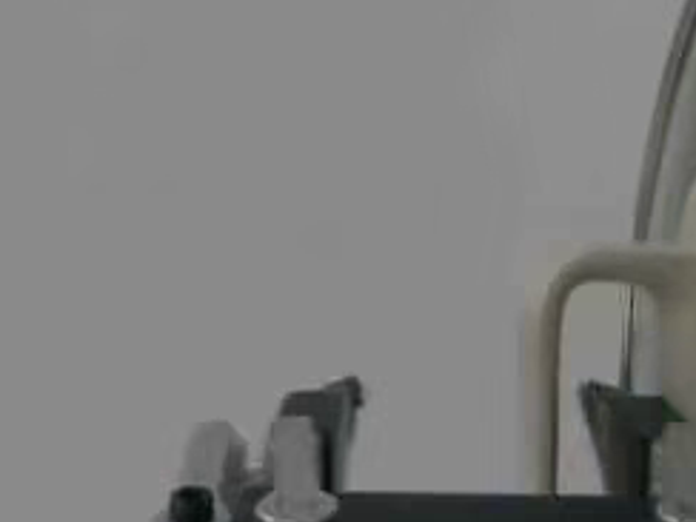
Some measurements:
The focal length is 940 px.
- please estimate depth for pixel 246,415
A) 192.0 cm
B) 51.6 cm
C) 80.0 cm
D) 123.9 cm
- B) 51.6 cm
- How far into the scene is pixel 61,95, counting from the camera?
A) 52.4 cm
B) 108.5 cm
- A) 52.4 cm
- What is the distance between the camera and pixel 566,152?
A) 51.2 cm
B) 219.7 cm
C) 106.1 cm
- A) 51.2 cm
